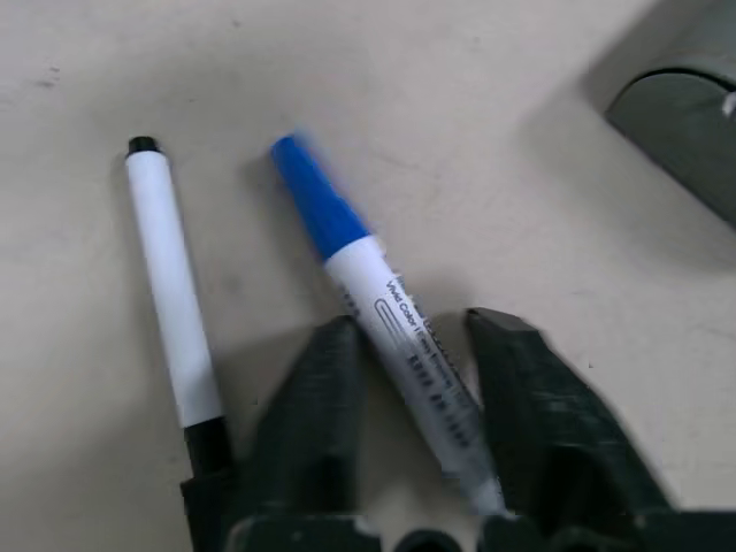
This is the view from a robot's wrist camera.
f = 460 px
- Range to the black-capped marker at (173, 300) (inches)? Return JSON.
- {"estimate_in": 4.0}
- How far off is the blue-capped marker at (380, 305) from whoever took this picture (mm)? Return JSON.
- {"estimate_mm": 100}
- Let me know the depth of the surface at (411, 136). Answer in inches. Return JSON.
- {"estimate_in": 4.9}
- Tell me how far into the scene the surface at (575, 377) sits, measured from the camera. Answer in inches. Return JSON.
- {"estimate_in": 2.8}
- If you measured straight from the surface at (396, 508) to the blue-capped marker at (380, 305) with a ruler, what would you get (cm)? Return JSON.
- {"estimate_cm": 4.7}
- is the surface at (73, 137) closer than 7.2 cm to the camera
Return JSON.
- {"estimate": false}
